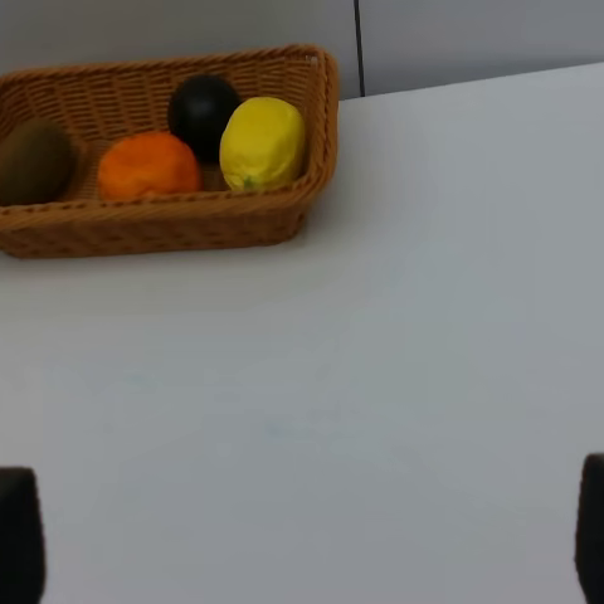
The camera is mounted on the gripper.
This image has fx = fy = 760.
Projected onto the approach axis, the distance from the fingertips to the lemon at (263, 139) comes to 17.4 inches.
